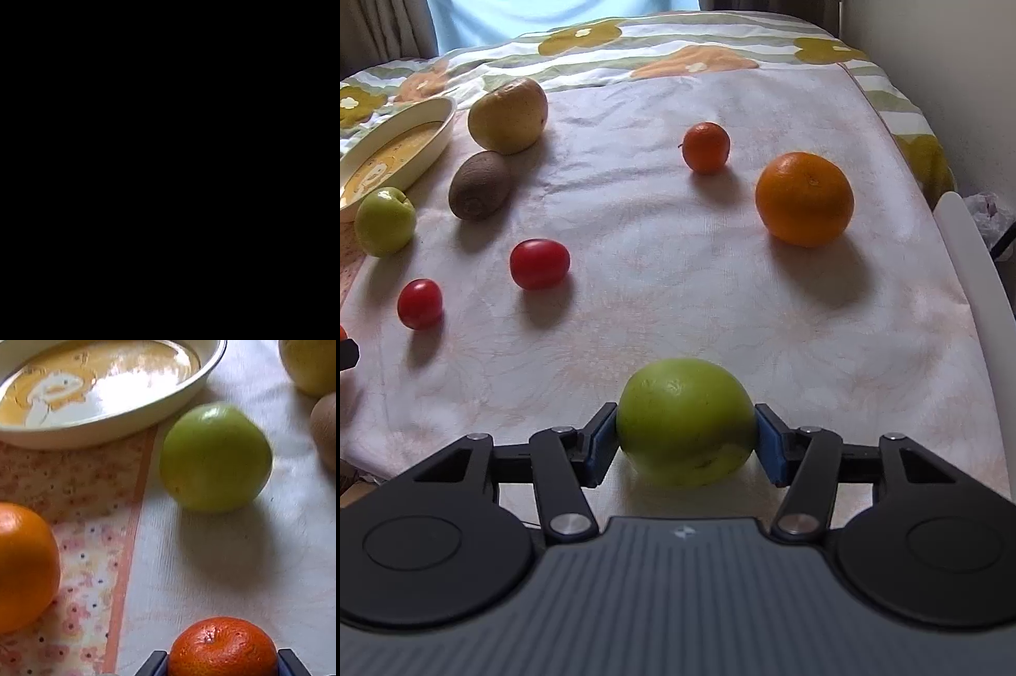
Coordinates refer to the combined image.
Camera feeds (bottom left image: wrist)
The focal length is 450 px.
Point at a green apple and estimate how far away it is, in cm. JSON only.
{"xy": [215, 457], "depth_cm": 20.8}
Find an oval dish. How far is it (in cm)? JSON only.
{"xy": [189, 380], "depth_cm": 25.4}
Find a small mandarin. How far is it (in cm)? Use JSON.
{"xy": [224, 671], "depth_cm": 13.0}
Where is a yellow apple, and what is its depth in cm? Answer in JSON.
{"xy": [330, 349], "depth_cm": 26.7}
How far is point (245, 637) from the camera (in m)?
0.136
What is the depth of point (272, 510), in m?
0.240
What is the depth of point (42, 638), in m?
0.195
